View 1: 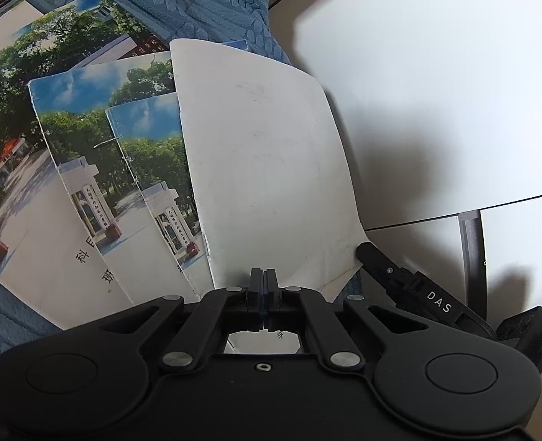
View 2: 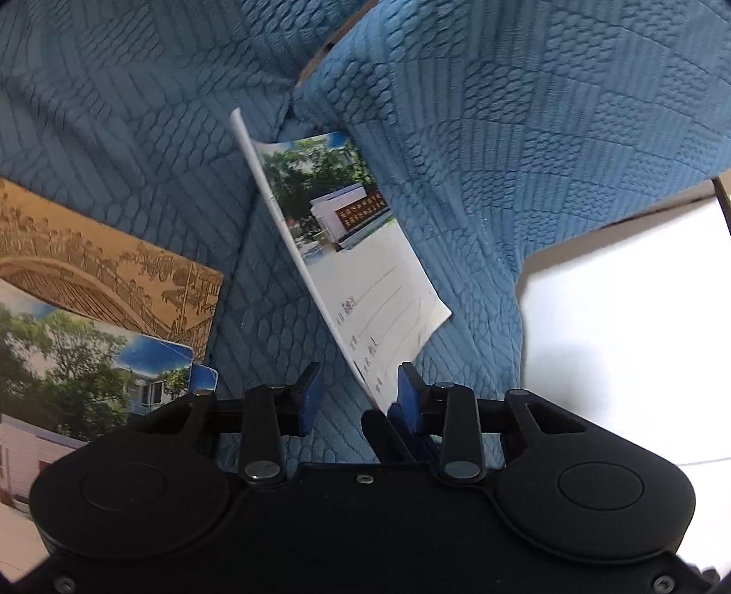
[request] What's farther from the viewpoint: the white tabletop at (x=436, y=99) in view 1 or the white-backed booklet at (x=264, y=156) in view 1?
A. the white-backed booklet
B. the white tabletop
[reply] B. the white tabletop
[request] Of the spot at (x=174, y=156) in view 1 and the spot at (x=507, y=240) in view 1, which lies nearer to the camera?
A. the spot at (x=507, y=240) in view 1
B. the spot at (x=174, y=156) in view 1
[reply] B. the spot at (x=174, y=156) in view 1
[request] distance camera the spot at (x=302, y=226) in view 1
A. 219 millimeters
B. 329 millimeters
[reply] A. 219 millimeters
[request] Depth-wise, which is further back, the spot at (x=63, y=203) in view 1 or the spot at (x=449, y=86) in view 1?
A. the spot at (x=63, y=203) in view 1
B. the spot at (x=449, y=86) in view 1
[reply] B. the spot at (x=449, y=86) in view 1
